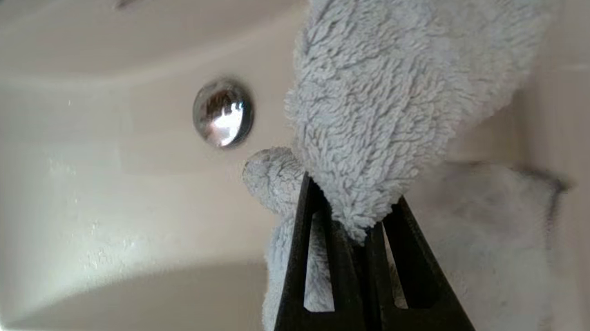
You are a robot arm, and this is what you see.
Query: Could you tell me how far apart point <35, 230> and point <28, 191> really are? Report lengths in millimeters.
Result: 50 mm
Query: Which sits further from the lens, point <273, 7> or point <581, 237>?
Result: point <273, 7>
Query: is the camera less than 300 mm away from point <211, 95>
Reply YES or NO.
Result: NO
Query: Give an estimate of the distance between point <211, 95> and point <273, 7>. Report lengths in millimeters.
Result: 134 mm
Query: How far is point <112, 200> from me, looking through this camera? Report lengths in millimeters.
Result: 565 mm
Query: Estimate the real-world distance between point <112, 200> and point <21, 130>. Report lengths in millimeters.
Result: 142 mm
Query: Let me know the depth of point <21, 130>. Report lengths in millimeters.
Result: 570 mm
